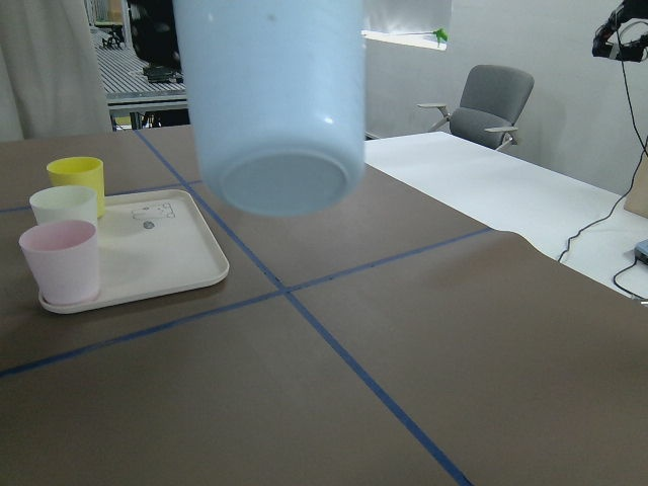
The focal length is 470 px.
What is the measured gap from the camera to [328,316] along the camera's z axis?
1.832 ft

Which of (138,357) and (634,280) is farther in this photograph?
(634,280)

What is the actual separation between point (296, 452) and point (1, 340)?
0.338 metres

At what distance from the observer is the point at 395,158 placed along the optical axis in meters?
1.434

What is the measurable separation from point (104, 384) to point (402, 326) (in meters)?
0.320

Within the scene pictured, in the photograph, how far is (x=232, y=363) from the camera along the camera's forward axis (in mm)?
479

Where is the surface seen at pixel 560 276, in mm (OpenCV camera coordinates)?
(336, 51, 669)

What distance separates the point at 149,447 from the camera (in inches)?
15.33

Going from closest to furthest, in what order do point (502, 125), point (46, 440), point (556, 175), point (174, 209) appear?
1. point (46, 440)
2. point (174, 209)
3. point (556, 175)
4. point (502, 125)

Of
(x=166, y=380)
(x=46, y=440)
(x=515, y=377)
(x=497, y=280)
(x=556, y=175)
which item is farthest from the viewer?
(x=556, y=175)

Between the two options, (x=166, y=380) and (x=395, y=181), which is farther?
(x=395, y=181)

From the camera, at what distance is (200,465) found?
0.377 metres

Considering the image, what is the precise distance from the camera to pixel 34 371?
45.5cm

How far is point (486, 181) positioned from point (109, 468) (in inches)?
46.14

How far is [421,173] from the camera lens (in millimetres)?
1329

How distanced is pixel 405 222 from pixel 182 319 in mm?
418

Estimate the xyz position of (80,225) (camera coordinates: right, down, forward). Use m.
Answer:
(-0.285, -0.019, 0.545)

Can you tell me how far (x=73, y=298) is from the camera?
1.741 ft

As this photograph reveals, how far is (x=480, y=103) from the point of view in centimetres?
259.7

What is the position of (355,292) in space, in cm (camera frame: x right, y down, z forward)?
(4.0, 6.6, 60.7)

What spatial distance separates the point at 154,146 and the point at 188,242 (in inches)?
19.12

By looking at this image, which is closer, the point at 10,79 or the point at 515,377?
the point at 515,377

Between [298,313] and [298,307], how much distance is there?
1.2 centimetres
